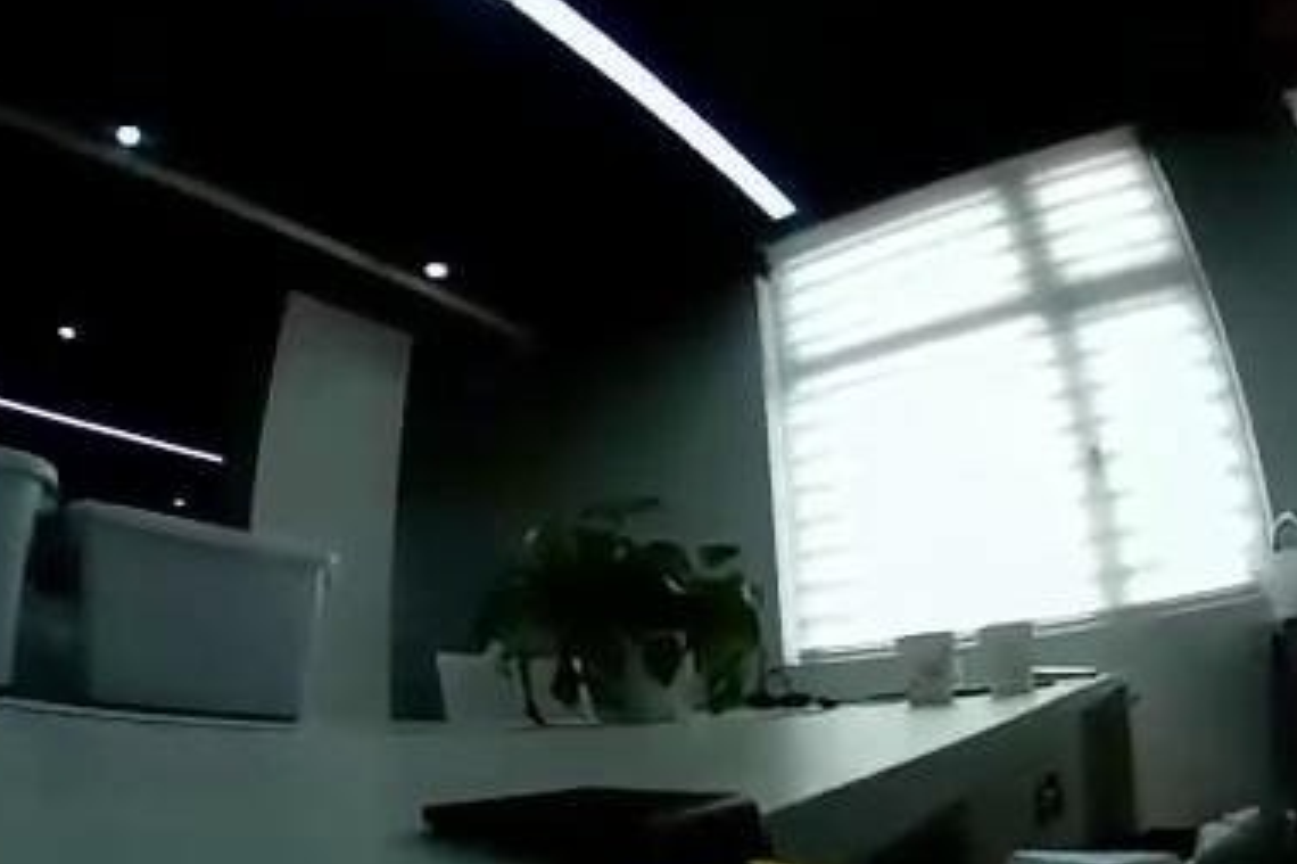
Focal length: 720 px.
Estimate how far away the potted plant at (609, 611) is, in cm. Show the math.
True span ≈ 39.8 cm
Opposite edges: (482, 611), (759, 611)
Span in the image = 759 − 482 = 277 px
Depth = focal length × true span / span in the image = 720 × 39.8 / 277 = 103.5 cm
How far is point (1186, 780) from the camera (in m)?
1.692
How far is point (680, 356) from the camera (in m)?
3.184
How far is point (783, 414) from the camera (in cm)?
283.8
